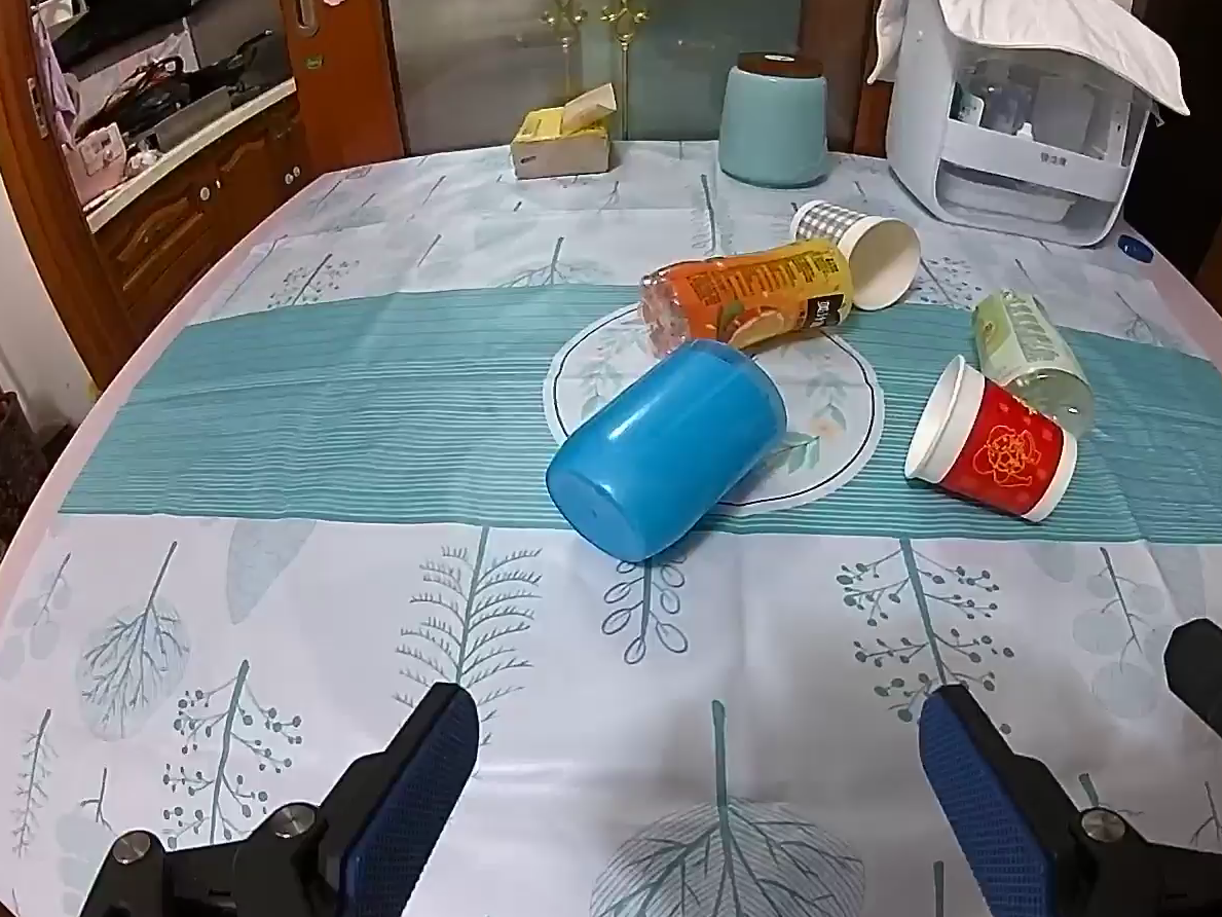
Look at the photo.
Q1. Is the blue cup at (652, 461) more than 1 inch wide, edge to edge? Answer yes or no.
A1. yes

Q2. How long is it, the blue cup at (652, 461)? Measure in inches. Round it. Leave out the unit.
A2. 4

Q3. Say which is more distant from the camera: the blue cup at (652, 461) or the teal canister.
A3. teal canister

